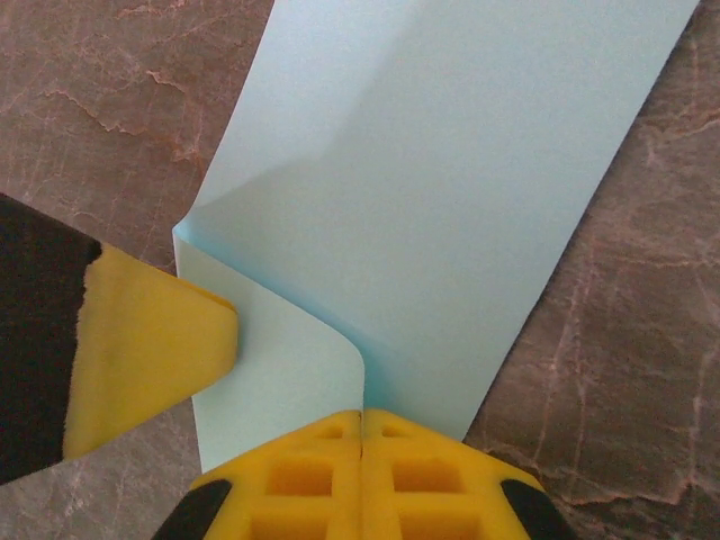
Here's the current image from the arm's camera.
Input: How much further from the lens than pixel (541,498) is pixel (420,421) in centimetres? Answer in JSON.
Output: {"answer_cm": 3.1}
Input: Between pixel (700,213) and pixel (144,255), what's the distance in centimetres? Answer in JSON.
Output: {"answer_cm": 14.2}
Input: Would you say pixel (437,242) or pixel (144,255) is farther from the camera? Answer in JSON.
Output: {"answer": "pixel (144,255)"}
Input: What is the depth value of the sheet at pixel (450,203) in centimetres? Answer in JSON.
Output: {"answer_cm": 9.3}
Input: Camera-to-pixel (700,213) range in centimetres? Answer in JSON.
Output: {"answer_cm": 7.3}
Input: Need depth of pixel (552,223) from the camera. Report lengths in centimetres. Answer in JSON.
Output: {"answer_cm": 8.3}
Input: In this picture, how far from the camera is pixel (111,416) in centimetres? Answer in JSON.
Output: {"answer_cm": 7.4}
